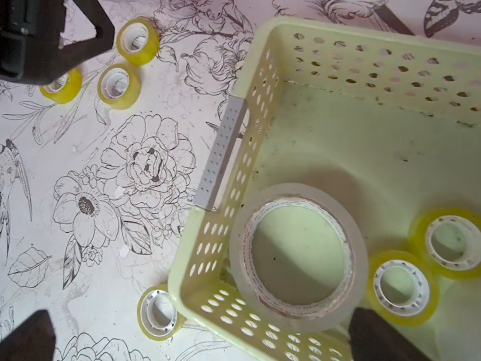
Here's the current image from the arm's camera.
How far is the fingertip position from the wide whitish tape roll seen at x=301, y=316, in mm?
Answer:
Approx. 148 mm.
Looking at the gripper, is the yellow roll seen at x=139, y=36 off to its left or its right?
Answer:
Left.
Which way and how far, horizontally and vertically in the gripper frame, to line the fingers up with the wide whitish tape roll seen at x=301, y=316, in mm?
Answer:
Right 67 mm; down 102 mm.
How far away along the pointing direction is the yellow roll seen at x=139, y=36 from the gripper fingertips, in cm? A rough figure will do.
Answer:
Approx. 33 cm.
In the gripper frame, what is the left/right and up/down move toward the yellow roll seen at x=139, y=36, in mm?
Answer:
Left 80 mm; up 38 mm.
